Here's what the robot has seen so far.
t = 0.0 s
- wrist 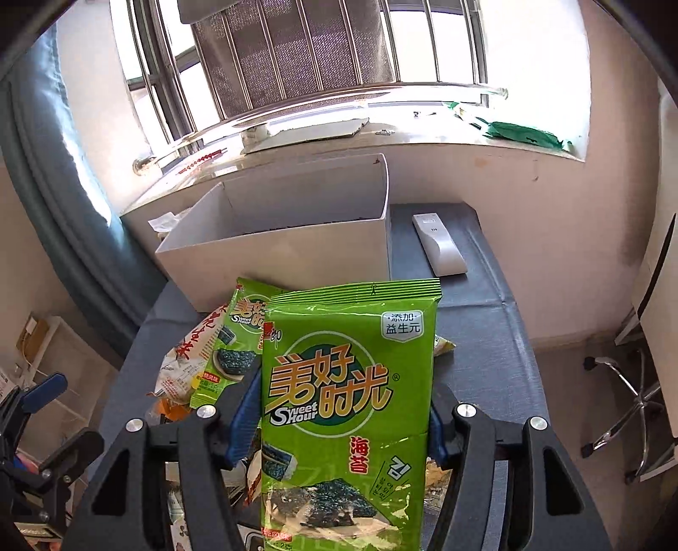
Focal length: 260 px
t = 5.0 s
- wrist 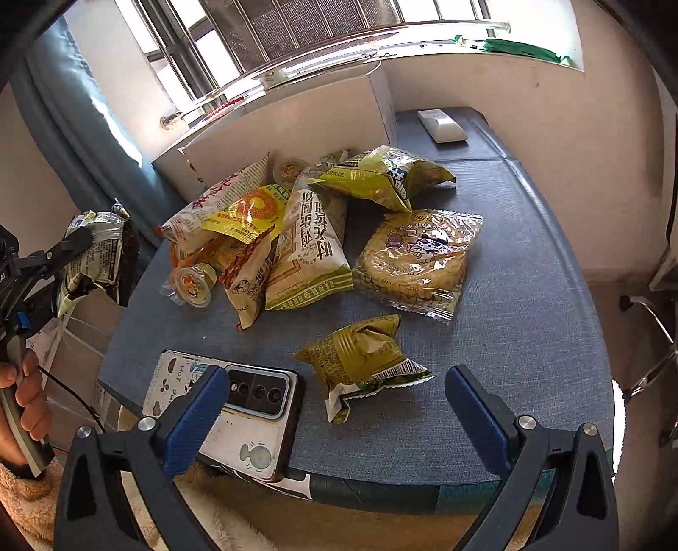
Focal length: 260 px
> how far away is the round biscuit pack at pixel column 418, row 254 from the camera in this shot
Close to 6.7 in.
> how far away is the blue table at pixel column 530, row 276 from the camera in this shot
It's 5.9 in away.
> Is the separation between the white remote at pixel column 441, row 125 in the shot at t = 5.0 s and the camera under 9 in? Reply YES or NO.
NO.
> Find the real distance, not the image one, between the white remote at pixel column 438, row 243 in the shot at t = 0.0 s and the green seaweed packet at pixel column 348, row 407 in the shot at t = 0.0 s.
Estimated: 11.5 in.
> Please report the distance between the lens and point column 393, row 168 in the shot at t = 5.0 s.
It's 7.1 in away.
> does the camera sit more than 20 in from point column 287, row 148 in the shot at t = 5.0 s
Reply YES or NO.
NO.
